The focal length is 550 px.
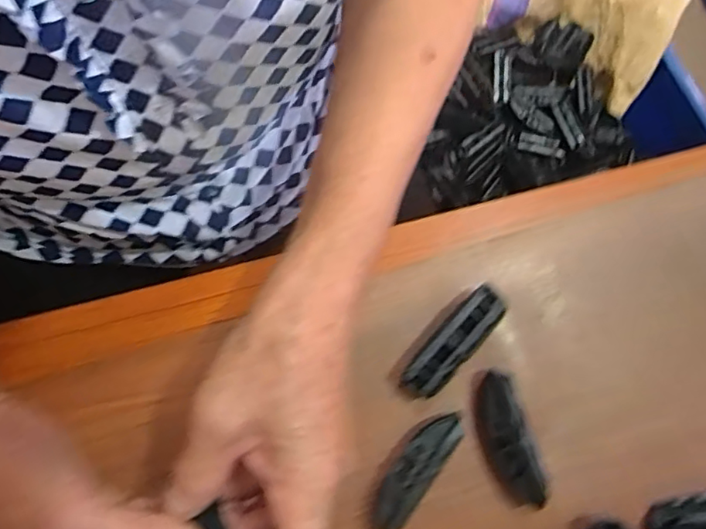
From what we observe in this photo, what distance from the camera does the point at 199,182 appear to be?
1.168ft

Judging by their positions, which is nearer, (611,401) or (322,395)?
(322,395)

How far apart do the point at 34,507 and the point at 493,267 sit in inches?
10.36

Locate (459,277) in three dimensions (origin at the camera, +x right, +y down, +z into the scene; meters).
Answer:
(0.067, 0.008, 0.350)

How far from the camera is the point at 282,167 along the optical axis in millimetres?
401

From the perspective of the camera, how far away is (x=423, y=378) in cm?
30.8

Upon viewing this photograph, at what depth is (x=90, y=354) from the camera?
0.315 meters

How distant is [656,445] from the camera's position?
0.323 metres

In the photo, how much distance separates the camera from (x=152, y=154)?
0.988ft

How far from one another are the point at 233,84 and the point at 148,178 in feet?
0.253

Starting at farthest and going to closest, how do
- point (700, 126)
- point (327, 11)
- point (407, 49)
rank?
point (700, 126)
point (327, 11)
point (407, 49)

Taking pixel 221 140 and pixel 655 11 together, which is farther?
pixel 655 11

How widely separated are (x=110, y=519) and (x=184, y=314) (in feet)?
0.421

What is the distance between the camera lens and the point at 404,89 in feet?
0.831

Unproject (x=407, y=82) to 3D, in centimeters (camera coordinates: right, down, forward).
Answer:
(2.6, -8.6, 25.4)

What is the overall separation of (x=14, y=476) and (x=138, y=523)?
4.9 cm

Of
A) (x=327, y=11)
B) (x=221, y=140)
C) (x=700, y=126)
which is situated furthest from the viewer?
(x=700, y=126)

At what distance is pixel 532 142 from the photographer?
715 mm

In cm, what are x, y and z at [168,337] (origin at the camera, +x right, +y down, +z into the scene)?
(-10.6, 4.1, 32.1)

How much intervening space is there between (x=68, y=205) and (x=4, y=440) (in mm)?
168

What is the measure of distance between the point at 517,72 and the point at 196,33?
1.852ft

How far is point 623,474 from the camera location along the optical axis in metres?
0.316
